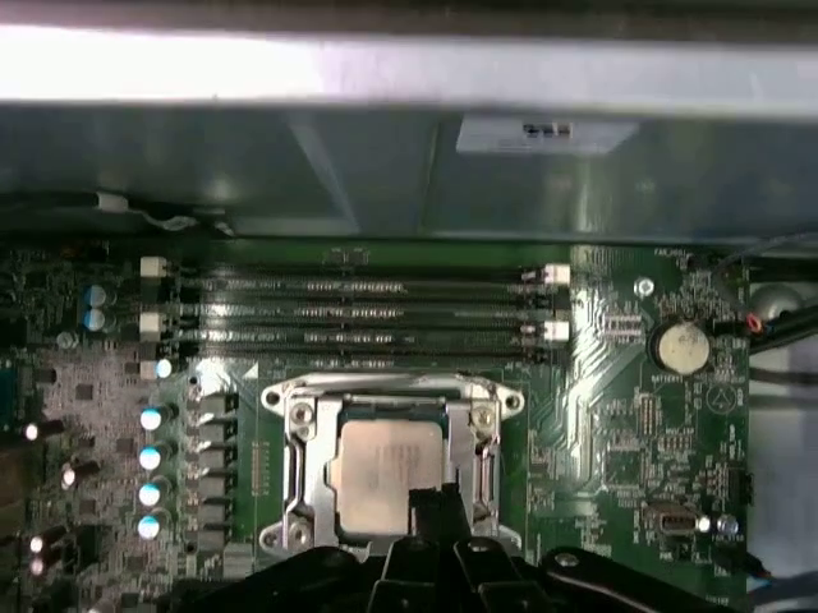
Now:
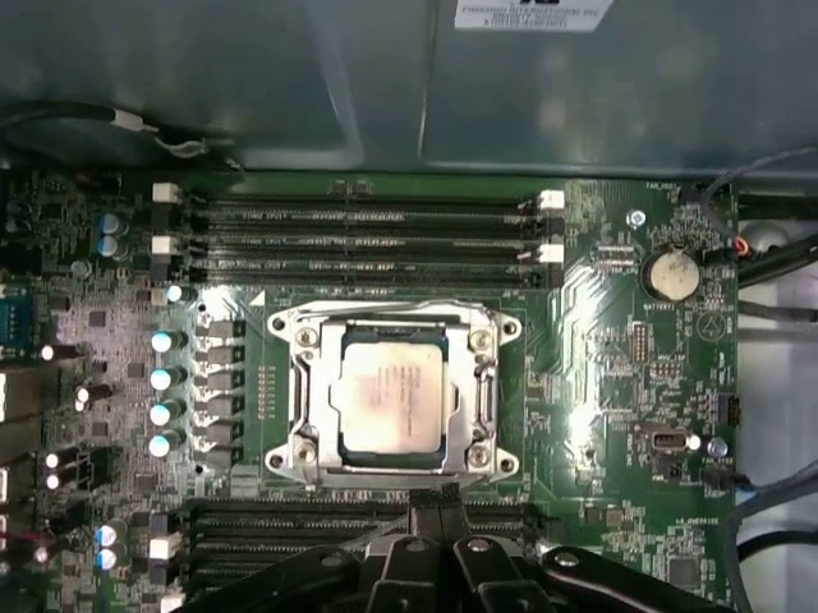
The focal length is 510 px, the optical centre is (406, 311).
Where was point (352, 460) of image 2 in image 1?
[348, 540]
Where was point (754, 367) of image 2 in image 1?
[766, 437]
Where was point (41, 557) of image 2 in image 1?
out of view
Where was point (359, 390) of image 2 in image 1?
[356, 468]
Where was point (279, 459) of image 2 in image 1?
[273, 537]
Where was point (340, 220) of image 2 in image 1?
[336, 290]
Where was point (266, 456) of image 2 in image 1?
[260, 534]
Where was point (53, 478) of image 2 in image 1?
[37, 562]
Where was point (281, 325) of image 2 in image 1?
[275, 399]
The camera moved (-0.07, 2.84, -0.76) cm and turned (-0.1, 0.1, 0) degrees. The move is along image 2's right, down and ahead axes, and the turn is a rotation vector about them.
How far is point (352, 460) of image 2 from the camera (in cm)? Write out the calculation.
Same point in image 1: (348, 540)
Lens distortion: small
Without the rotation = (348, 540) rotated by (0.1, -0.1, 0) degrees = (347, 539)
Disparity in y = 539 - 460 = 79 px
Pixels from centre = 539 - 311 = 228 px
Depth = (focal length * move down - pixels from centre * move ahead) / disparity = (510 * 2.84 - 228 * (-0.76)) / 79 = (1448.4 - (-173.28)) / 79 = 1621.68 / 79 = 20.5 cm
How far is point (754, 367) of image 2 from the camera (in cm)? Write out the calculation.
Same point in image 1: (766, 437)
Lens distortion: small
Without the rotation = (766, 437) rotated by (0.1, -0.1, 0) degrees = (765, 436)
Disparity in y = 436 - 367 = 69 px
Pixels from centre = 436 - 311 = 125 px
Depth = (focal length * move down - pixels from centre * move ahead) / disparity = (510 * 2.84 - 125 * (-0.76)) / 69 = (1448.4 - (-95)) / 69 = 1543.4 / 69 = 22.4 cm
